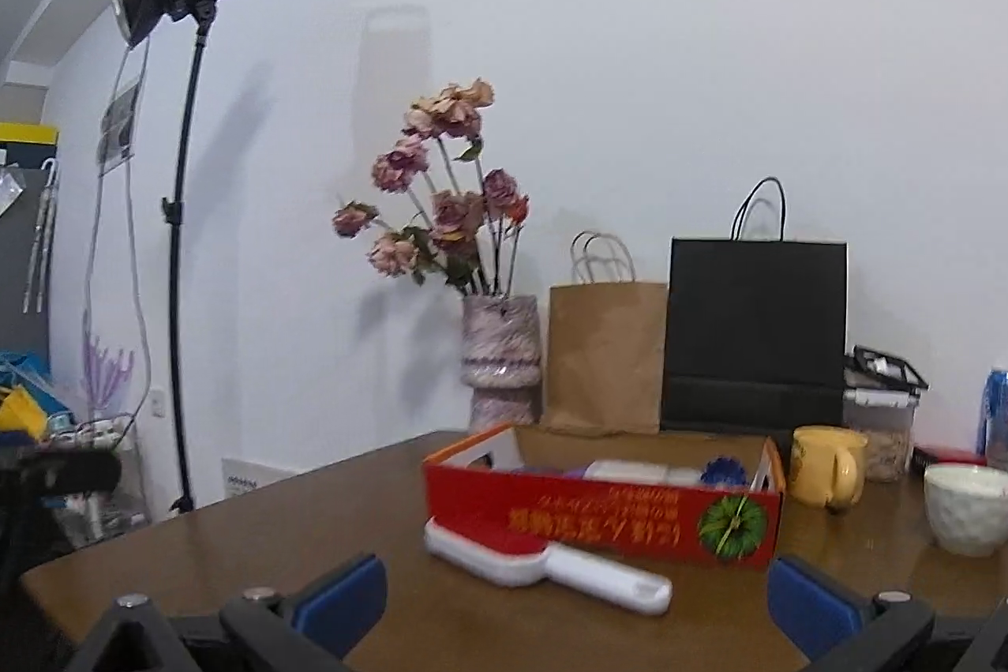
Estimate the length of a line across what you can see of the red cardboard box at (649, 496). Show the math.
Real span ≈ 32.4 cm
Endpoints: (426, 486), (781, 502)
Span in pixels = sqrt((781 - 426)^2 + (502 - 486)^2) = 355 px
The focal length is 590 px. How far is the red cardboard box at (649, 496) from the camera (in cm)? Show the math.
Depth = focal length * real span / span in pixels = 590 * 32.4 / 355 = 53.8 cm
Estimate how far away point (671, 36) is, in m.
0.84
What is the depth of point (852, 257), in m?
0.81
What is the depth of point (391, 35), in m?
1.03
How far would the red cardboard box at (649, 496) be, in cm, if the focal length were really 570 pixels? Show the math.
Depth = focal length * real span / span in pixels = 570 * 32.4 / 355 = 52.0 cm
